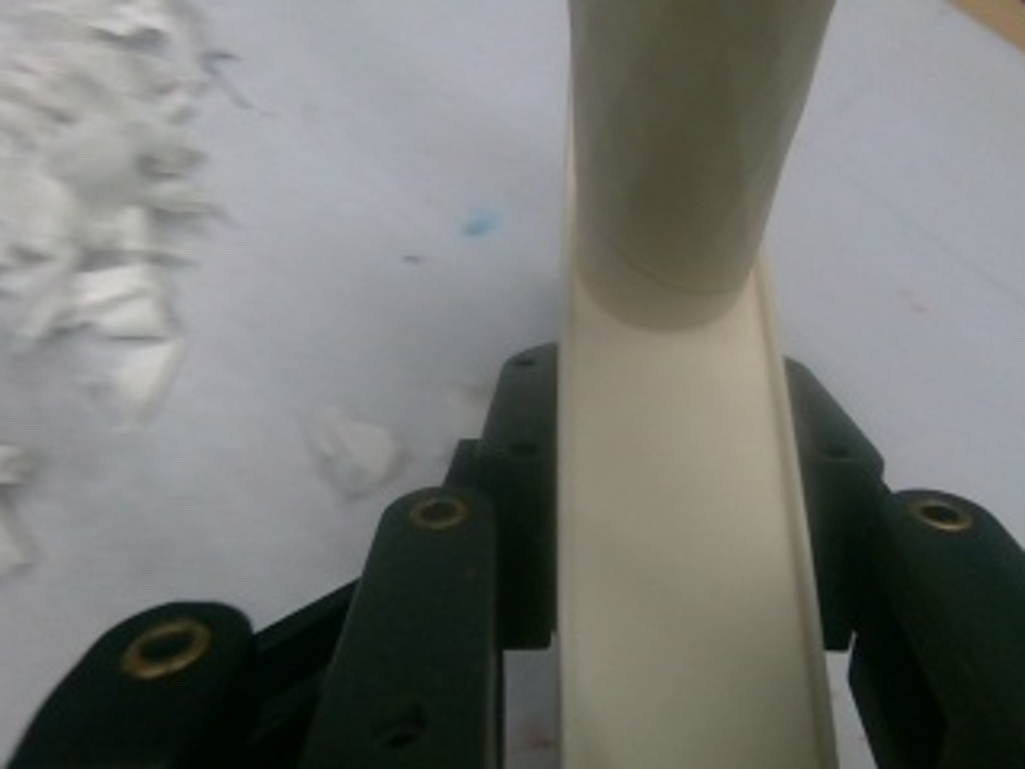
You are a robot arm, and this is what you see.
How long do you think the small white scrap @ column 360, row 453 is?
2.3 centimeters
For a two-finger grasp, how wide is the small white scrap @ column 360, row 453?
1.6 centimeters
